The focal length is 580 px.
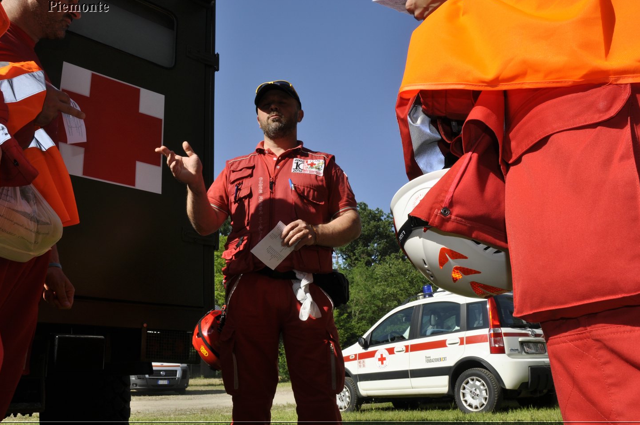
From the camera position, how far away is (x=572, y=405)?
1.04 m

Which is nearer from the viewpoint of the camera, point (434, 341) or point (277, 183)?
point (277, 183)

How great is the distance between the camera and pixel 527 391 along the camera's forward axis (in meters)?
7.32

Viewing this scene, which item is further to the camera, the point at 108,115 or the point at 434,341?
the point at 434,341

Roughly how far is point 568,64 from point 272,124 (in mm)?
2077

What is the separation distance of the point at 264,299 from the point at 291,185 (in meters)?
0.59

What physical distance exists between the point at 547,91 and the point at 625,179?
242mm

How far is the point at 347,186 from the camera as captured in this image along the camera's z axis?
117 inches

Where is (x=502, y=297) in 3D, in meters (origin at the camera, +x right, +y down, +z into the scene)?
(2.44, 1.15, 7.83)

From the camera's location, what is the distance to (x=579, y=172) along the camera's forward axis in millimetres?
1028

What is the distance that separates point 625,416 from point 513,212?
0.39m

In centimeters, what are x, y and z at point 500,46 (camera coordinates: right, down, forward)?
(35, -32, 113)

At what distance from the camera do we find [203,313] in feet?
10.4

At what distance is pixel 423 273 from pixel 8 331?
1.44 meters

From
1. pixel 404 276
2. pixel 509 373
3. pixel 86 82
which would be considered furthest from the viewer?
pixel 404 276

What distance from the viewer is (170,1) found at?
3287 mm

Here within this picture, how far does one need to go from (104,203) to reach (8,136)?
1359mm

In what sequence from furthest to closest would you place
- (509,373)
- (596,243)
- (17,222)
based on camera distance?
(509,373) > (17,222) > (596,243)

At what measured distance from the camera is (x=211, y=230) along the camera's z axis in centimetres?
284

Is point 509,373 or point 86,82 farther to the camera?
point 509,373

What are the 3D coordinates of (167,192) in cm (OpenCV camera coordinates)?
(-82, -11, 313)

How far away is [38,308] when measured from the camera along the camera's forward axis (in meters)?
2.46

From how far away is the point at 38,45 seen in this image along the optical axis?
105 inches
